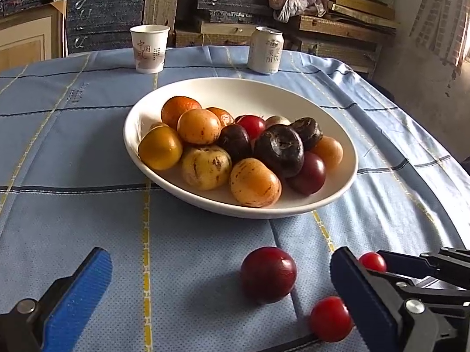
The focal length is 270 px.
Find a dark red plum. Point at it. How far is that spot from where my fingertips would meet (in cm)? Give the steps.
Where the fingertips would meet: at (220, 246), depth ≈ 13.1 cm
Dark red plum: at (267, 274), depth ≈ 16.1 cm
Ahead = object depth - fingertip depth = 16.1 - 13.1 = 3.0 cm
Right of the fingertips ≈ 3.0 cm
Down from the fingertips ≈ 2.7 cm
Total distance = √(ahead² + right² + down²) = √(3.0² + 3.0² + 2.7²) = 5.0 cm
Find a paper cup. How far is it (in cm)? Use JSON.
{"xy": [149, 48], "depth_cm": 42.1}
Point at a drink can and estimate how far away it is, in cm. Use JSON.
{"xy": [265, 49], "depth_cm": 46.9}
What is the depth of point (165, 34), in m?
0.424
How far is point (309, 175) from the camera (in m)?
0.233
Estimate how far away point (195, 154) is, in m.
0.217
